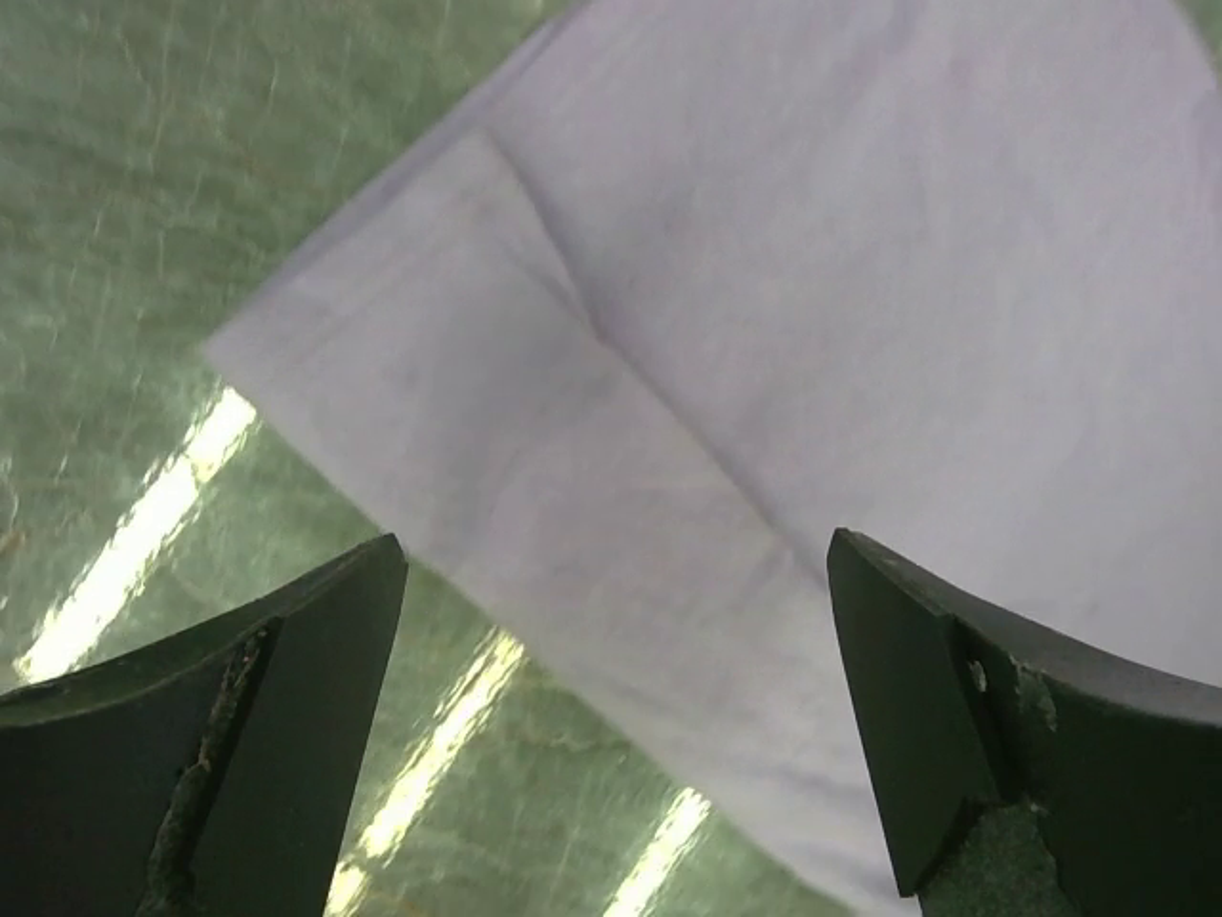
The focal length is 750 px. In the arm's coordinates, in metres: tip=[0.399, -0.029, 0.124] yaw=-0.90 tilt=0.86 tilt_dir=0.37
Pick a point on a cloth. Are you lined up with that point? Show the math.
Cloth: pixel (745, 277)
Spot straight below the gripper: (515, 494)
Gap right in the image ≈ 0.084 m
Gap up in the image ≈ 0.075 m
Image right, in the arm's axes = (cos(yaw), sin(yaw)) = (cos(-0.90), sin(-0.90)) = (0.622, -0.783)
Image up, in the arm's axes = (-sin(yaw), cos(yaw)) = (0.783, 0.622)
Move = gap right × image right + gap up × image up = 0.084 × (0.622, -0.783) + 0.075 × (0.783, 0.622) = (0.111, -0.019) m
Goal = tip + move = (0.399, -0.029) + (0.111, -0.019) = (0.510, -0.048) m
Distance to move = √(0.111² + (-0.019)²) = 0.113 m
Lined up (within 0.02 m)? 0.113 ≥ 0.02, so no
